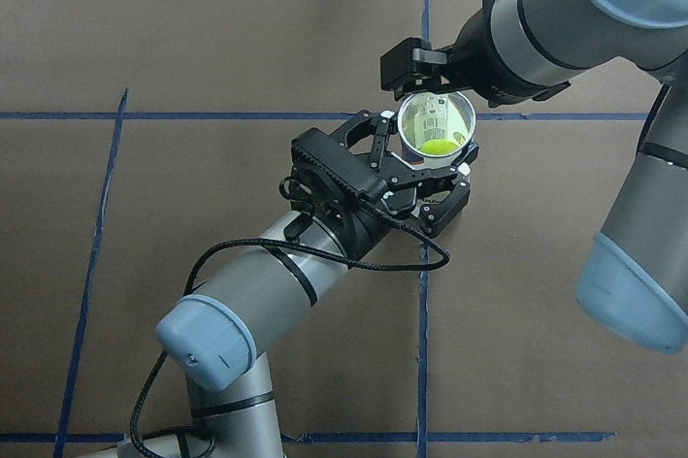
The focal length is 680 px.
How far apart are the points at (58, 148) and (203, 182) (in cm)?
20.2
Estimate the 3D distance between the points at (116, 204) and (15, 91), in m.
0.223
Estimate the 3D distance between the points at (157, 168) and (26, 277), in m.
0.198
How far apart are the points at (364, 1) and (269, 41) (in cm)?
14.4
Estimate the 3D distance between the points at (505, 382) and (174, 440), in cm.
35.7
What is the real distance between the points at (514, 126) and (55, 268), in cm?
59.4
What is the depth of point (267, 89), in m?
0.908
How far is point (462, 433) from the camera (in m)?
0.759
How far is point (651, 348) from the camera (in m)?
0.791
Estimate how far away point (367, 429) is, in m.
0.761
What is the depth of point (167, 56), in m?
0.927
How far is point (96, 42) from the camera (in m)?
0.934
